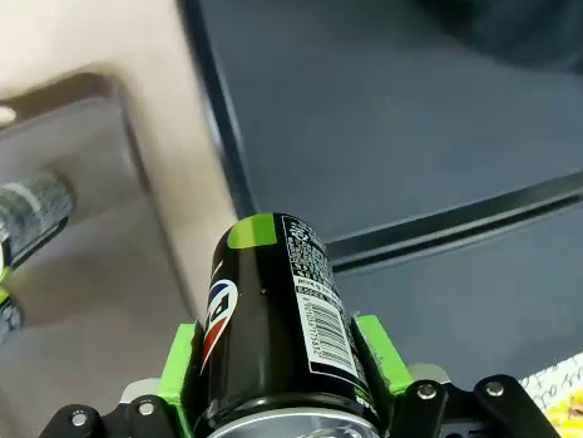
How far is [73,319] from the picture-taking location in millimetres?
360

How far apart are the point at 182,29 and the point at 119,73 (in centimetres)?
5.7

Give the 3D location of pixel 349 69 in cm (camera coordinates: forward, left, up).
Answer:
(30.4, -4.1, 10.4)

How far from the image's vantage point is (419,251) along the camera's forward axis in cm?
35.2

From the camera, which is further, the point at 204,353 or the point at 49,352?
the point at 49,352

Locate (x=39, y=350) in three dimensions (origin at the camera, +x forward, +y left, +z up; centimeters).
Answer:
(37.1, 23.8, -12.5)

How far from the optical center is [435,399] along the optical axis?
0.094 m

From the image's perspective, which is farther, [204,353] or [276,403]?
[204,353]

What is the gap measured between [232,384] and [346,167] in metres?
0.244

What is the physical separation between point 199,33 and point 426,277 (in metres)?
0.258

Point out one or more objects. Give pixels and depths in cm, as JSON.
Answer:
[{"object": "can", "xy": [278, 334], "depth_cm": 11.4}]

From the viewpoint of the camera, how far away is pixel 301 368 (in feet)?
0.338

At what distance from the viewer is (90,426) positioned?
90 mm

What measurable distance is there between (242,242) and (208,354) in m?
0.048

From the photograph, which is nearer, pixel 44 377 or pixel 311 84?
pixel 311 84

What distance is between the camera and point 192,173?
32.7cm

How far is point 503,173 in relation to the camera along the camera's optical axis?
333 mm

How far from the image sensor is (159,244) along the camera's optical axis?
0.340m
